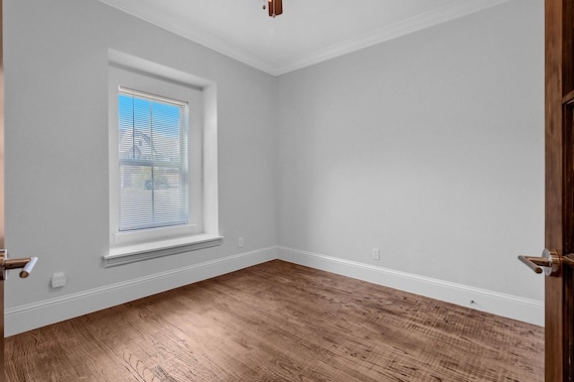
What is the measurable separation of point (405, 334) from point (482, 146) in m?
1.66

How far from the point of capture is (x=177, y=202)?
3.27 meters

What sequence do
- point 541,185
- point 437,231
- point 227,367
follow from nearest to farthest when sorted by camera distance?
point 227,367 < point 541,185 < point 437,231

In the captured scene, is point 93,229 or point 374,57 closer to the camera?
point 93,229

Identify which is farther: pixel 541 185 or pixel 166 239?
pixel 166 239

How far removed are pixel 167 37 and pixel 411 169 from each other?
9.00ft

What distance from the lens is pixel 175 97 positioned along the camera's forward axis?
10.4 ft

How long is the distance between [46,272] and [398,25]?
12.3 feet

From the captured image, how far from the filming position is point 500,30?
238 centimetres

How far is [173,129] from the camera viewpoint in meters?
3.22

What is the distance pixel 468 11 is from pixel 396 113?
98 centimetres

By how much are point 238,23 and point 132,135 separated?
1.55m

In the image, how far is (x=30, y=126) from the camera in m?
1.99

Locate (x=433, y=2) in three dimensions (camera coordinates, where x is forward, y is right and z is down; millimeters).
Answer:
(2544, 1276, -1648)

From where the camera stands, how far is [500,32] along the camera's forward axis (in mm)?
2380

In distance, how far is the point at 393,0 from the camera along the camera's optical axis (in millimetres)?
2507

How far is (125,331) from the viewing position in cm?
205

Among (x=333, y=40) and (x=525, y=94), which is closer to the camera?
(x=525, y=94)

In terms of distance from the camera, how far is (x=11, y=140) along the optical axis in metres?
1.90

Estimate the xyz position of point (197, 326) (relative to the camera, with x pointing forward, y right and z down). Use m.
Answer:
(2.15, -0.68, 1.02)

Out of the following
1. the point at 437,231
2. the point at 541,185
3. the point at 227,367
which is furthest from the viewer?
the point at 437,231

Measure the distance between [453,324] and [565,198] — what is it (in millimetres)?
1962

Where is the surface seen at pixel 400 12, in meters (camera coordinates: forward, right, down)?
(2.68, 1.04, -1.65)
